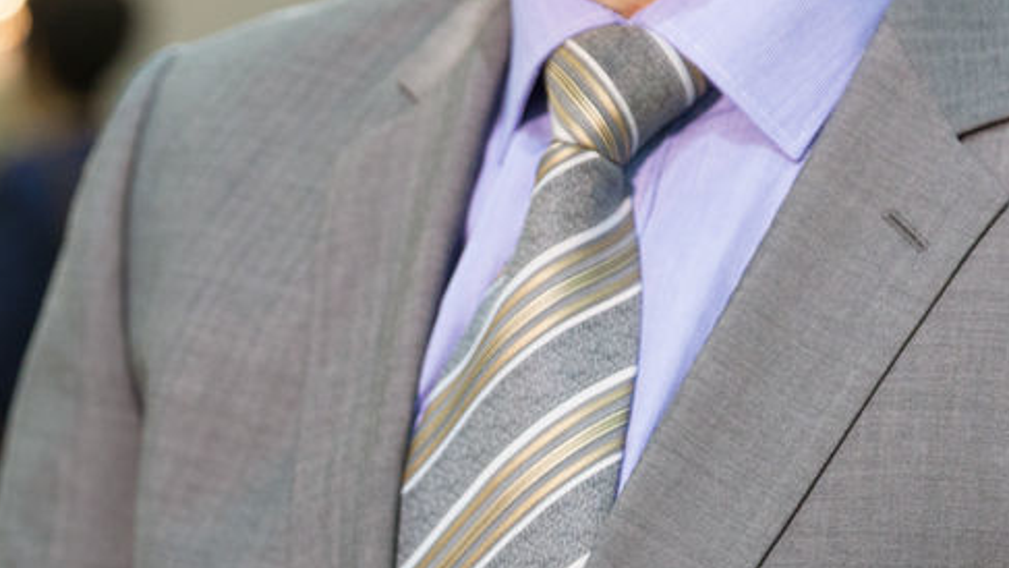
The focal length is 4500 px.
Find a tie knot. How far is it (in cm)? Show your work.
Location: (618, 90)
Endpoints: (552, 100), (703, 77)
Span in the image = √((703 − 552)² + (100 − 77)²) = 153 px
Real span ≈ 4.4 cm
Depth = focal length × real span / span in the image = 4500 × 4.4 / 153 = 129.4 cm
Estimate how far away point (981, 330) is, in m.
1.211
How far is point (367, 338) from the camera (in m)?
1.320
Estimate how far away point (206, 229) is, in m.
1.373
